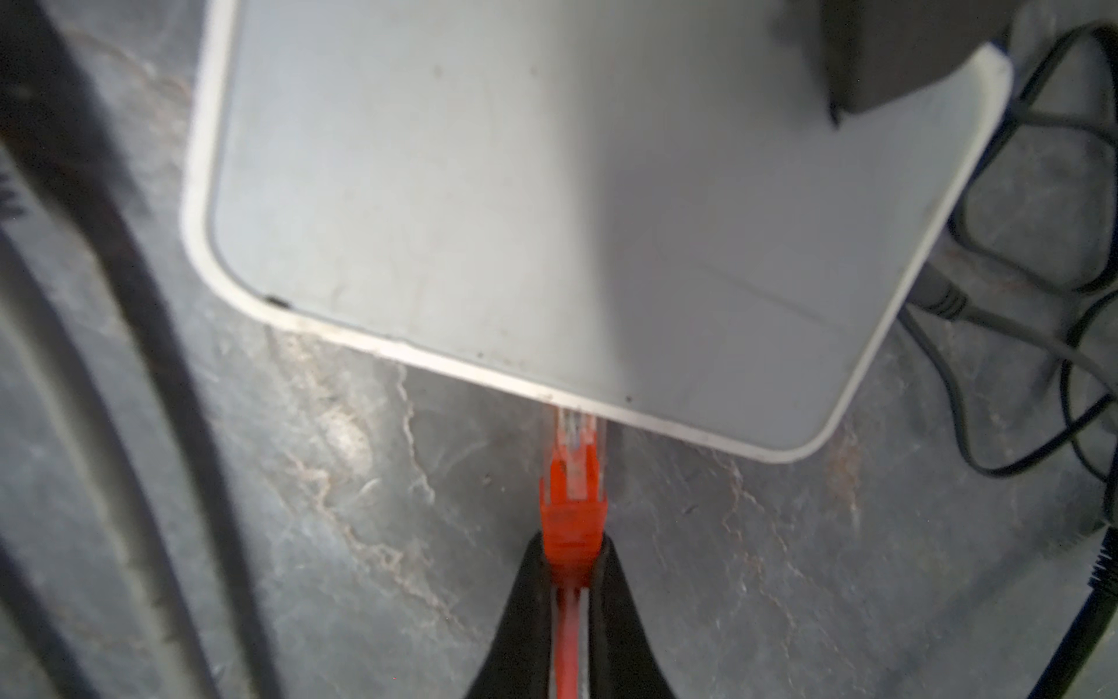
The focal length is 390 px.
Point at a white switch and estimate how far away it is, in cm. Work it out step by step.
Location: (545, 211)
Opposite edges: (194, 109), (922, 263)
Span in the image = sqrt((922 - 194)^2 + (263 - 109)^2) = 744 px
Actual span: about 12.4 cm
Distance = focal length * actual span / span in the image = 390 * 12.4 / 744 = 6.5 cm
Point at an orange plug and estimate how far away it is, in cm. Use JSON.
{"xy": [571, 484], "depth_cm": 7.7}
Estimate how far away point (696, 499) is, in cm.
10.1
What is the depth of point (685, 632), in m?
0.11
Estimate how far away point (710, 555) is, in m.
0.11
